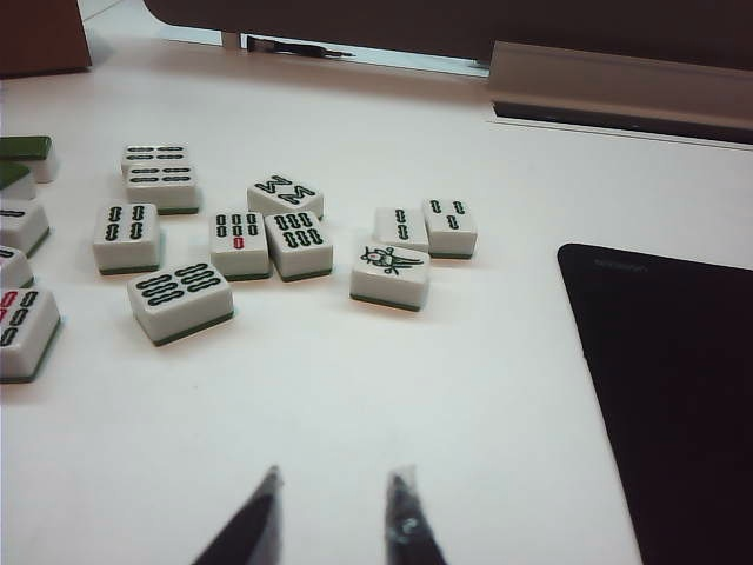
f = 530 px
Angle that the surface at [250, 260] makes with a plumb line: 3 deg
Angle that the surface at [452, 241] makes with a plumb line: 0 deg
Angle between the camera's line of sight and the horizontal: 38 deg
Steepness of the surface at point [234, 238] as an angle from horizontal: 0 deg
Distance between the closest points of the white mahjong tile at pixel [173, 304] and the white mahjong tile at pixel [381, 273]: 0.068 m
